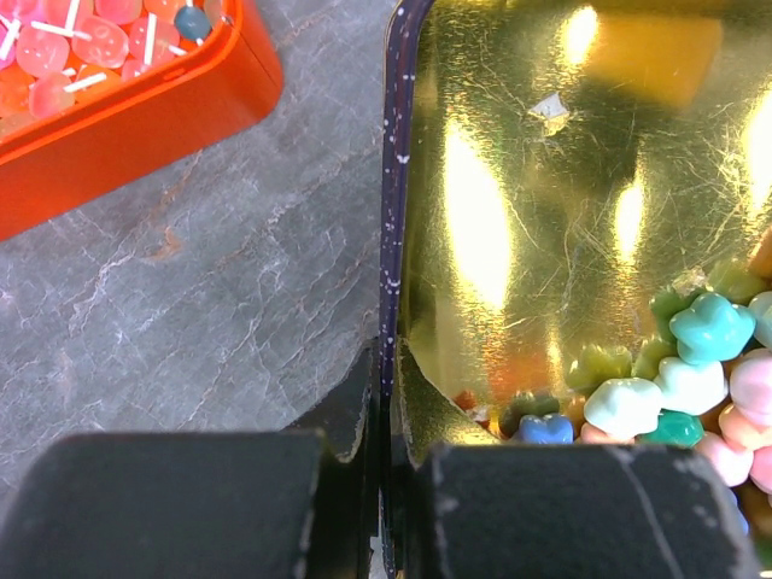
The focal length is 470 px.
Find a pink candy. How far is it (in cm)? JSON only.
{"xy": [41, 51], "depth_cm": 21.1}
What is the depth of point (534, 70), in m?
0.147
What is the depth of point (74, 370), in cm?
21.8
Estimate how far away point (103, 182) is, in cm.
20.8
